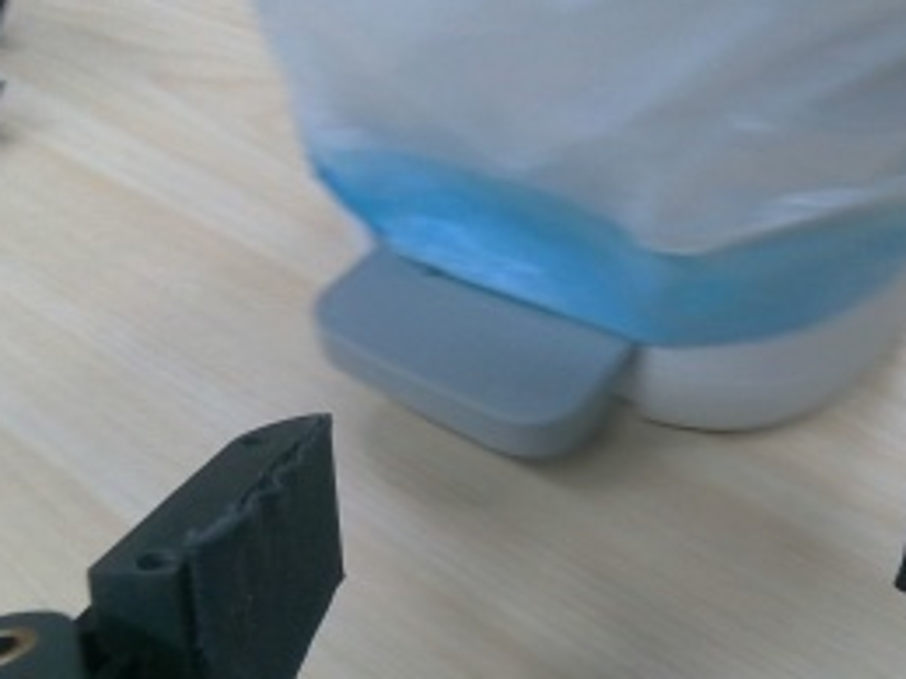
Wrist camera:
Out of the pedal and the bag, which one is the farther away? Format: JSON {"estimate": "pedal"}
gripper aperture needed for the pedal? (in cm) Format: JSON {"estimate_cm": 3.1}
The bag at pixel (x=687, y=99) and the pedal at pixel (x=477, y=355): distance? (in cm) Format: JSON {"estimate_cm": 6.7}
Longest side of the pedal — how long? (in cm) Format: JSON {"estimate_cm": 6.8}
